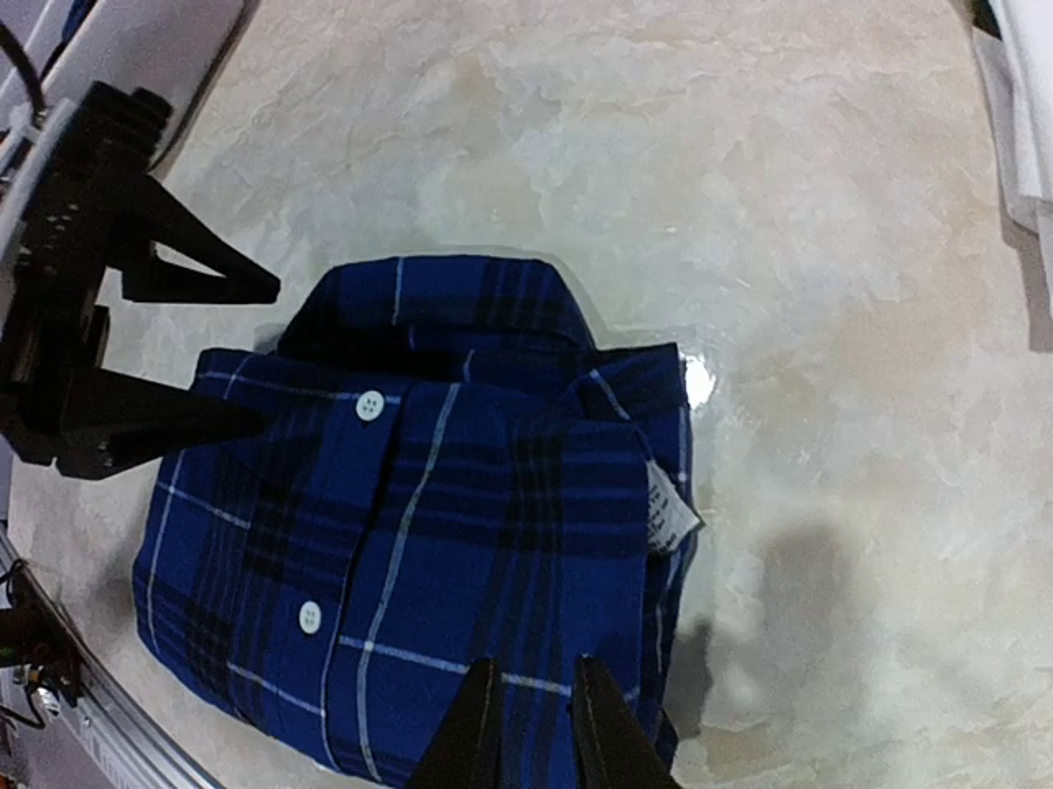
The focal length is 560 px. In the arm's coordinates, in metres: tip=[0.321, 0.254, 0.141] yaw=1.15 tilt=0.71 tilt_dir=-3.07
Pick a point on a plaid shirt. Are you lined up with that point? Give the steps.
Plaid shirt: at (454, 526)
Going straight down, the gripper lands at: (620, 609)
Offset right in the picture ≈ -0.063 m
Offset up in the picture ≈ 0.023 m
Picture right, in the arm's axes = (cos(yaw), sin(yaw)) = (cos(1.15), sin(1.15)) = (0.408, 0.913)
Picture up, in the arm's axes = (-sin(yaw), cos(yaw)) = (-0.913, 0.408)
Move = offset right · picture right + offset up · picture up = -0.063 · (0.408, 0.913) + 0.023 · (-0.913, 0.408) = (-0.047, -0.048) m
Target = tip + move = (0.321, 0.254) + (-0.047, -0.048) = (0.274, 0.206) m
Length of the move = √((-0.047)² + (-0.048)²) = 0.067 m
Lined up (within 0.02 m)? 0.067 ≥ 0.02, so no
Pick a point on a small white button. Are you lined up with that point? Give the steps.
Small white button: at (371, 403)
Going straight down, the gripper lands at: (620, 609)
Offset right in the picture ≈ -0.103 m
Offset up in the picture ≈ 0.071 m
Picture right, in the arm's axes = (cos(yaw), sin(yaw)) = (cos(1.15), sin(1.15)) = (0.408, 0.913)
Picture up, in the arm's axes = (-sin(yaw), cos(yaw)) = (-0.913, 0.408)
Move = offset right · picture right + offset up · picture up = -0.103 · (0.408, 0.913) + 0.071 · (-0.913, 0.408) = (-0.107, -0.065) m
Target = tip + move = (0.321, 0.254) + (-0.107, -0.065) = (0.214, 0.189) m
Length of the move = √((-0.107)² + (-0.065)²) = 0.125 m
Lined up (within 0.02 m)? 0.125 ≥ 0.02, so no
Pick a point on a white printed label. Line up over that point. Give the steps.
White printed label: at (670, 518)
Going straight down, the gripper lands at: (620, 609)
Offset right in the picture ≈ 0.010 m
Offset up in the picture ≈ 0.024 m
Picture right, in the arm's axes = (cos(yaw), sin(yaw)) = (cos(1.15), sin(1.15)) = (0.408, 0.913)
Picture up, in the arm's axes = (-sin(yaw), cos(yaw)) = (-0.913, 0.408)
Move = offset right · picture right + offset up · picture up = 0.010 · (0.408, 0.913) + 0.024 · (-0.913, 0.408) = (-0.018, 0.019) m
Target = tip + move = (0.321, 0.254) + (-0.018, 0.019) = (0.303, 0.273) m
Length of the move = √((-0.018)² + 0.019²) = 0.026 m
Lined up before moving (within 0.02 m)? 0.026 ≥ 0.02, so no
